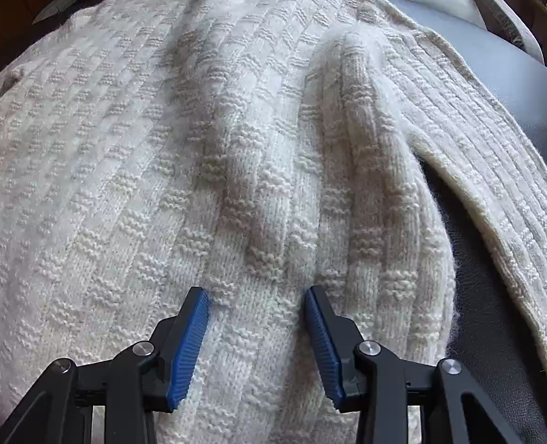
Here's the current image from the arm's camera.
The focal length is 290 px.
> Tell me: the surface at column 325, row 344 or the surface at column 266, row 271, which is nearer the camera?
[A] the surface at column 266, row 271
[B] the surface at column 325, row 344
B
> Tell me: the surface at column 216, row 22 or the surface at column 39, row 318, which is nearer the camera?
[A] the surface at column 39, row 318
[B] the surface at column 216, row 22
A
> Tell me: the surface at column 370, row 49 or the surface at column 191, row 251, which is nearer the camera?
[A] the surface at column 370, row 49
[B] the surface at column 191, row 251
B
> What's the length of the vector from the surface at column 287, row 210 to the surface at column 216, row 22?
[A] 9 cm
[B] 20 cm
B
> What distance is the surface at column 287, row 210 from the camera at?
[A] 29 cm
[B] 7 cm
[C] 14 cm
C
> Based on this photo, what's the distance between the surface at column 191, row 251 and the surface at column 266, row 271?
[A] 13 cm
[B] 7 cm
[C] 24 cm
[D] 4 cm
D
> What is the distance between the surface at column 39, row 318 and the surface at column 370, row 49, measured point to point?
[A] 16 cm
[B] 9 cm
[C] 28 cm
C
